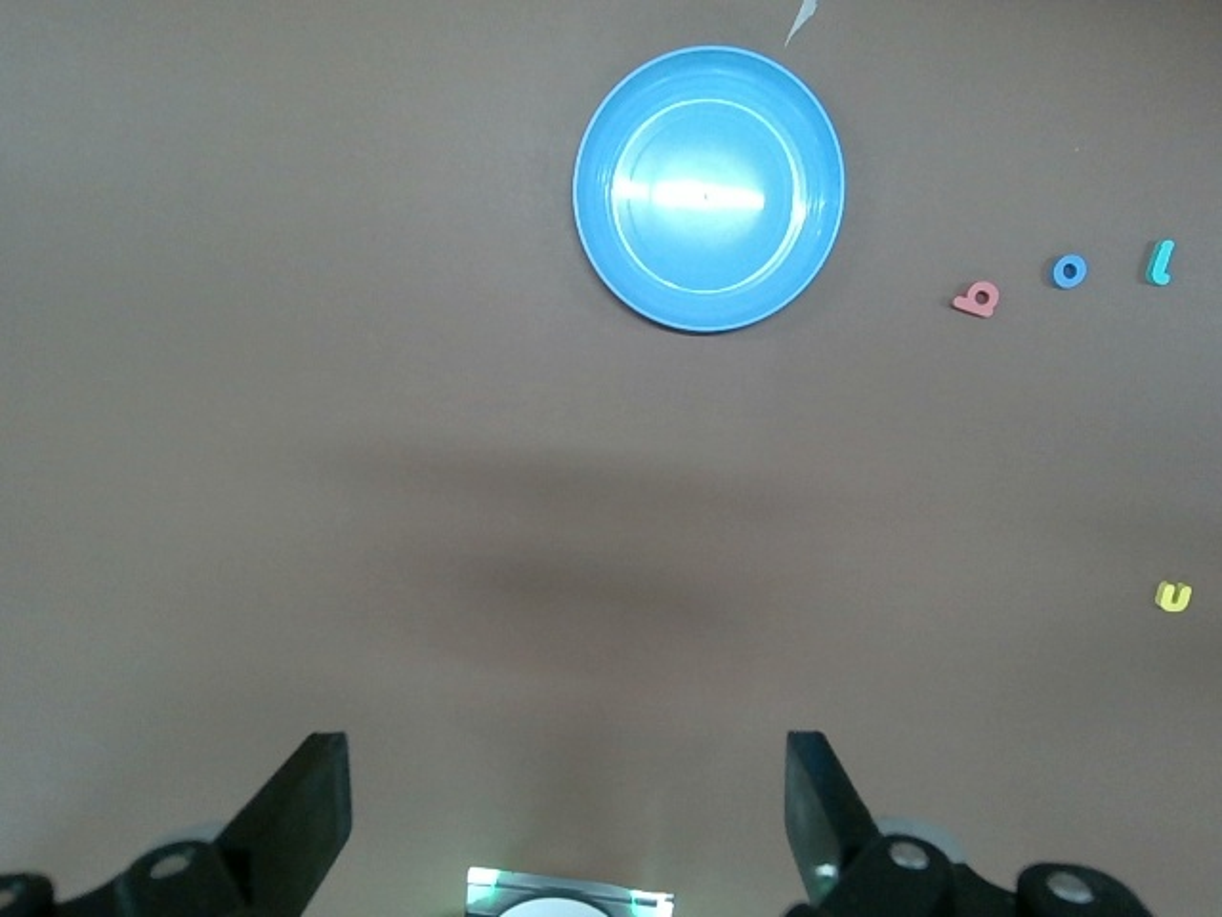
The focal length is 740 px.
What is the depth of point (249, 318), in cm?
57.7
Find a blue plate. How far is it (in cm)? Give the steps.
Position in the image: (711, 163)
Edge pixels: (610, 287), (807, 90)
Size in the image = √((807 - 610)² + (287 - 90)²) = 279 px
Physical size ≈ 19.5 cm
Depth = focal length × physical size / size in the image = 740 × 19.5 / 279 = 51.7 cm
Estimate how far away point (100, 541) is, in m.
0.617
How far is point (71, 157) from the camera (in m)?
0.552
